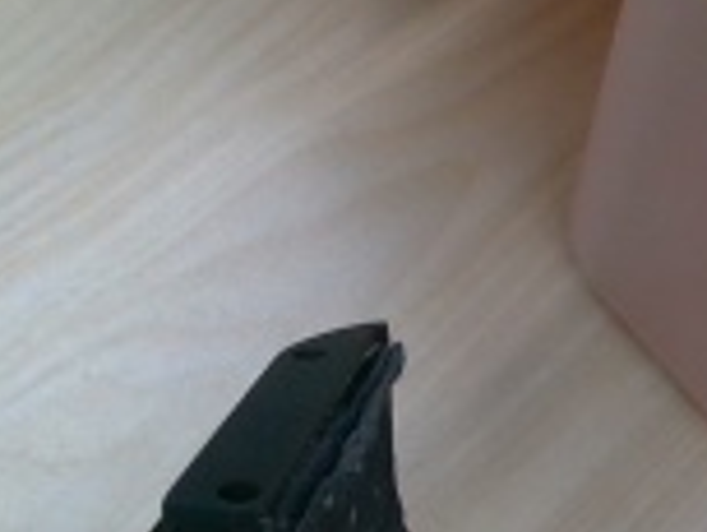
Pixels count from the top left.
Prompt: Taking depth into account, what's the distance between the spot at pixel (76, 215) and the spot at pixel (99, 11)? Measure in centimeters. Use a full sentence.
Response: The vector from the spot at pixel (76, 215) to the spot at pixel (99, 11) has a length of 5.3 centimeters.

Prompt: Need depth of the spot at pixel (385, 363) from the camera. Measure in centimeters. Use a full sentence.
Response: The distance from the camera to the spot at pixel (385, 363) is 9.3 centimeters.

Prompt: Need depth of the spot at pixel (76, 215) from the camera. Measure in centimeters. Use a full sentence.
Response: The spot at pixel (76, 215) is at a depth of 24.3 centimeters.

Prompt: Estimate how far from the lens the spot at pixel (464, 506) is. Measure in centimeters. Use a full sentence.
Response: The spot at pixel (464, 506) appears at a camera distance of 21.3 centimeters.

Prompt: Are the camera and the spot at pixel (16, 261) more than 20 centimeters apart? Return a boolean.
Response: True

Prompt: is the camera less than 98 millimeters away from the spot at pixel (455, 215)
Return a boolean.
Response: False

